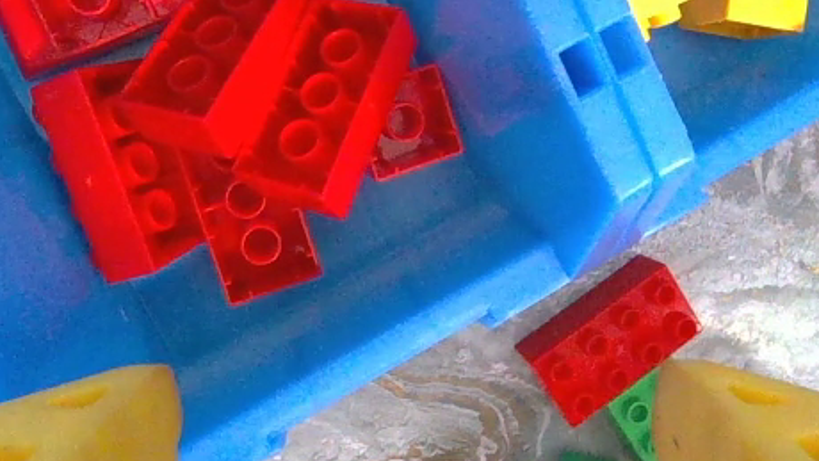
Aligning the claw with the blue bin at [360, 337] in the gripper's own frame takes 0.015 m left and 0.072 m down.
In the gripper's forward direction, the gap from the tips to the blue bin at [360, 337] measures 0.095 m.
